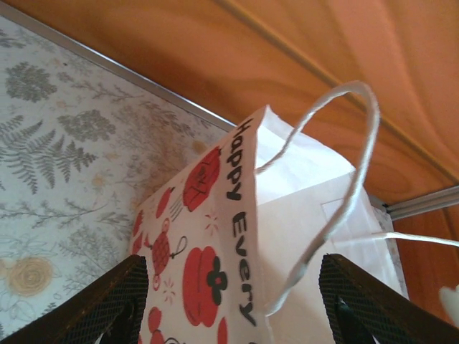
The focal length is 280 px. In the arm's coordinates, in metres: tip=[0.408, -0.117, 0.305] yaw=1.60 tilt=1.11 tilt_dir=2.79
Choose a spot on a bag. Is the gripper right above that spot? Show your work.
Bag: pixel (201, 240)
Where the gripper would land: (74, 310)
Offset right in the image ~ 0.047 m
Offset up in the image ~ 0.042 m
Image right, in the arm's axes = (cos(yaw), sin(yaw)) = (cos(1.60), sin(1.60)) = (-0.029, 1.000)
Image up, in the arm's axes = (-sin(yaw), cos(yaw)) = (-1.000, -0.029)
Move = offset right * image right + offset up * image up = 0.047 * (-0.029, 1.000) + 0.042 * (-1.000, -0.029) = (-0.043, 0.046) m
Goal = tip + move = (0.408, -0.117) + (-0.043, 0.046) = (0.365, -0.071) m
Distance to move = sqrt((-0.043)**2 + 0.046**2) = 0.063 m
Lined up (within 0.02 m)? 0.063 >= 0.02, so no
